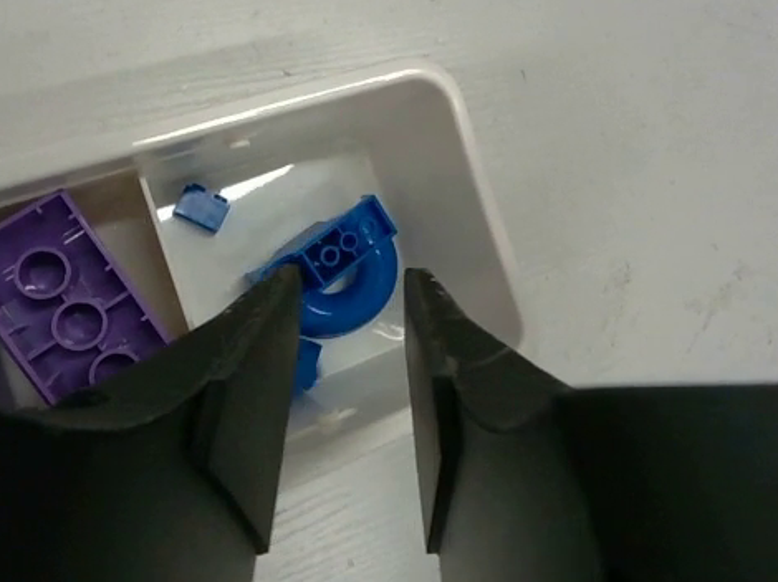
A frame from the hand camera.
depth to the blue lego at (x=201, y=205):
8.3 inches
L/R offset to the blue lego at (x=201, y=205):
2.1 inches to the left
